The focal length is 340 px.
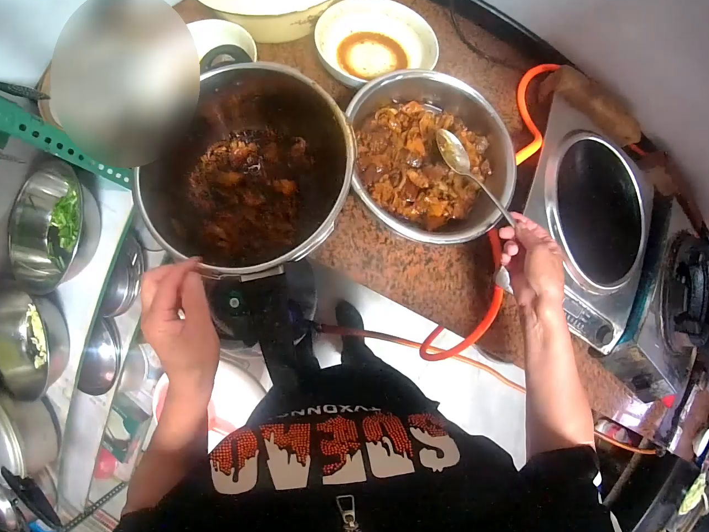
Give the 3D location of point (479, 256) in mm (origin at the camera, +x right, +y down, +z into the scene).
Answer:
(209, -15, 546)

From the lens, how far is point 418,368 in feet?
4.65

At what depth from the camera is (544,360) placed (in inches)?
13.28

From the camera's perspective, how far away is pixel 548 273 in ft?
1.10

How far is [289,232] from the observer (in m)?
0.49

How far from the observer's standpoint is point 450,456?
252 mm

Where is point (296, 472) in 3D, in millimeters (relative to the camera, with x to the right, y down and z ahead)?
(-43, 166, 236)

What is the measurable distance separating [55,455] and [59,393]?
0.21m

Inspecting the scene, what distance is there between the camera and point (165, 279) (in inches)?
10.73

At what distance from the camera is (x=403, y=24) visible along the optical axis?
1.590ft

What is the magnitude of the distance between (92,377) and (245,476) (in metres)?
0.82

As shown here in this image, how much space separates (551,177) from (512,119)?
16.6cm

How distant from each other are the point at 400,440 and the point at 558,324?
21.5 centimetres

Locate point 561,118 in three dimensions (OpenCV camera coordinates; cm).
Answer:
(36.4, -25.1, 47.0)

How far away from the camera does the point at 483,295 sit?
1.776ft

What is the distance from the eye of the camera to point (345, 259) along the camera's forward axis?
514 millimetres
